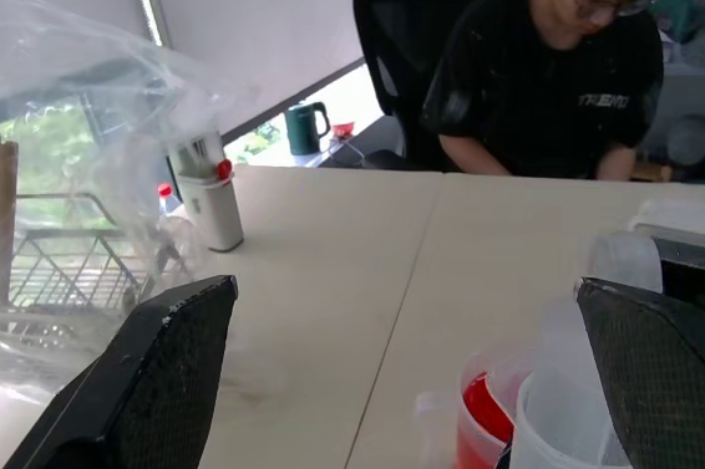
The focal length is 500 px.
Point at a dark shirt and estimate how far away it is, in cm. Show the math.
Position in the image: (546, 69)
Edge pixels: (447, 50), (653, 117)
Size in the image = √((653 − 447)² + (117 − 50)²) = 217 px
Actual size ≈ 42.6 cm
Distance = focal length × actual size / size in the image = 500 × 42.6 / 217 = 98.2 cm
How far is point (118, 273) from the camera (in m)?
0.339
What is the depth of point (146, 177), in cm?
35.1
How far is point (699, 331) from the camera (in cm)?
7.1
